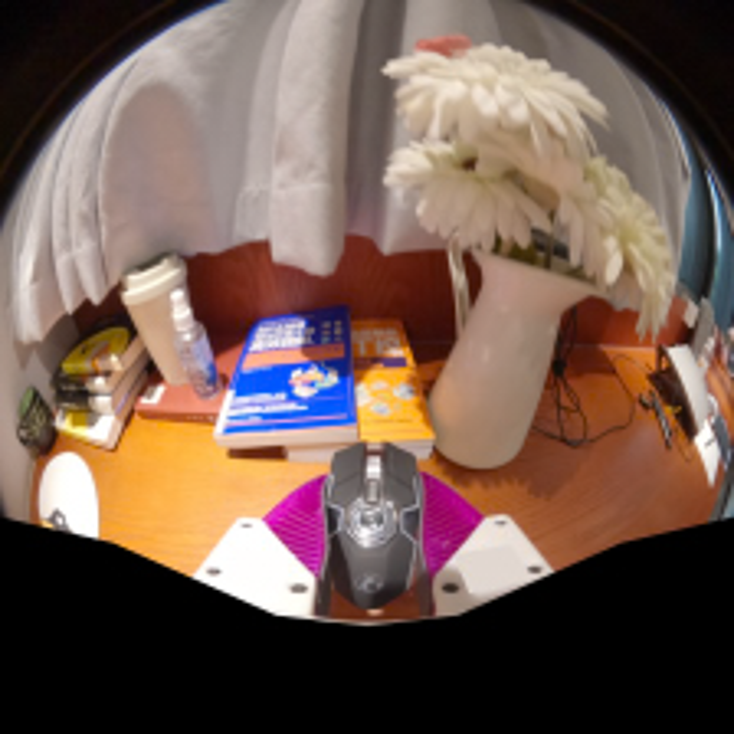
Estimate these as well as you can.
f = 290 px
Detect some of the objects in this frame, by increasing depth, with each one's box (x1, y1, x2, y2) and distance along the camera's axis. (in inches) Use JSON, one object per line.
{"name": "white flower", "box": [383, 141, 550, 249], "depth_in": 5.1}
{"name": "white vase", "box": [429, 252, 600, 469], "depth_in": 9.4}
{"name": "clear spray bottle", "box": [170, 288, 220, 400], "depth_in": 10.4}
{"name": "blue book", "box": [213, 305, 357, 449], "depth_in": 11.9}
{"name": "yellow book", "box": [285, 318, 436, 462], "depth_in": 11.9}
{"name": "red book", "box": [134, 334, 242, 423], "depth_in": 11.9}

